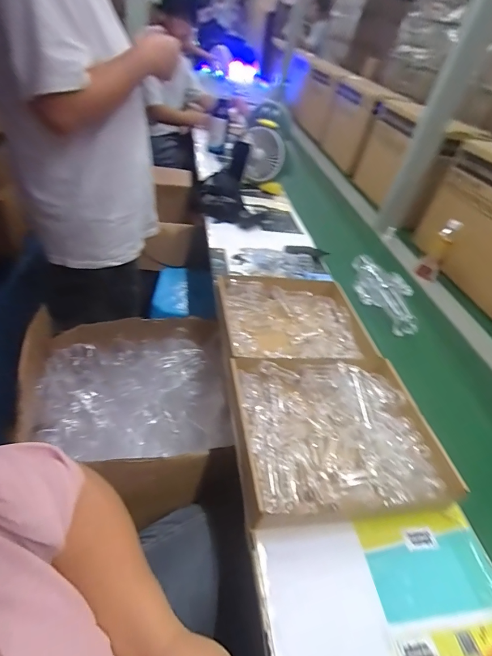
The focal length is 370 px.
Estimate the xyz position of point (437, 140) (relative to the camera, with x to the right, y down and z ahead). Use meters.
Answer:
(0.641, -0.626, 1.241)

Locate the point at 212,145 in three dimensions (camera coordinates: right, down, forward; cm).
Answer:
(-15.7, -84.8, 172.8)

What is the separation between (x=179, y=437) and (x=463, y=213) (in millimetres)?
1040

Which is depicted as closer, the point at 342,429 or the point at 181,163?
the point at 342,429

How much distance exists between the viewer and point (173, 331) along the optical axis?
3.253ft

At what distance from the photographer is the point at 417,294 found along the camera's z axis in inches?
37.47

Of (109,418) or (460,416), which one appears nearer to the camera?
(109,418)

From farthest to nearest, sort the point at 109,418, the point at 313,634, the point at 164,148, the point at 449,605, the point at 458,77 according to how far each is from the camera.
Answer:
the point at 164,148
the point at 458,77
the point at 109,418
the point at 449,605
the point at 313,634

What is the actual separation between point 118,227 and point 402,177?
981 millimetres

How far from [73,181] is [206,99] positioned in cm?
159.0

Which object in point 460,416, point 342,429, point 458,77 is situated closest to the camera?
point 342,429

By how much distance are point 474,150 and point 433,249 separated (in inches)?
14.40

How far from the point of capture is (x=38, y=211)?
33.57 inches

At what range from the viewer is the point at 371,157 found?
1759 mm

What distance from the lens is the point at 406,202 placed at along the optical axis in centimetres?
134.2

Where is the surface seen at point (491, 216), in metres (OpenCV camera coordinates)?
(0.715, -0.326, 1.081)

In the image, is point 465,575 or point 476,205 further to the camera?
point 476,205

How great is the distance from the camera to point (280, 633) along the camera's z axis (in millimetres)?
422

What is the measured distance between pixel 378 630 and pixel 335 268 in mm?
1231

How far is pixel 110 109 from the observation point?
715 millimetres

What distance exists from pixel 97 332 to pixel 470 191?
1127 millimetres

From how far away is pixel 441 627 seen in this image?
1.481ft

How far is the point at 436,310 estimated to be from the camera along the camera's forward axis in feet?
2.955
